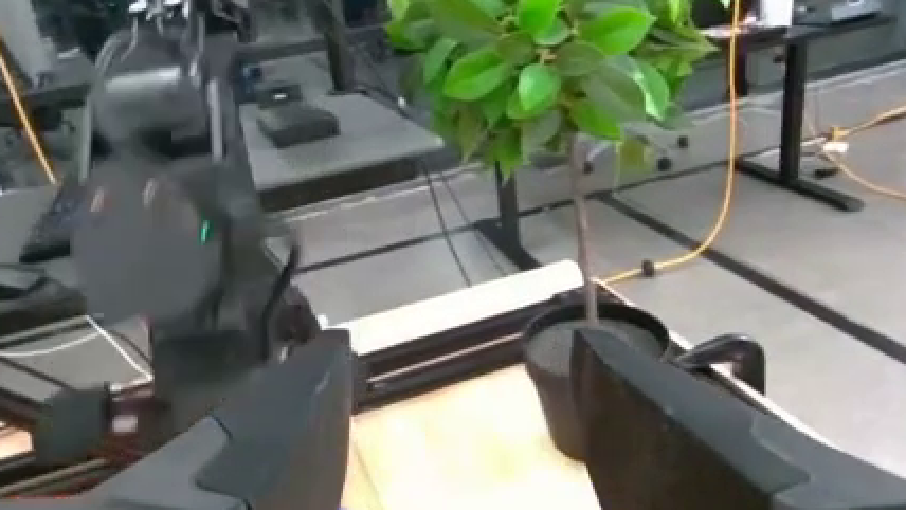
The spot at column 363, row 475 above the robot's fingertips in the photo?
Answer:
No.
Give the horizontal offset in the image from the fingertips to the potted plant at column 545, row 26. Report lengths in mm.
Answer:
67 millimetres to the right.
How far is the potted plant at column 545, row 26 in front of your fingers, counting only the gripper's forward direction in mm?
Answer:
305 millimetres.
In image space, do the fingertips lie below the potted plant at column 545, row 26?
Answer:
Yes.
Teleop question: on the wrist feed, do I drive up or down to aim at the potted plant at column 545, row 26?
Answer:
Up.
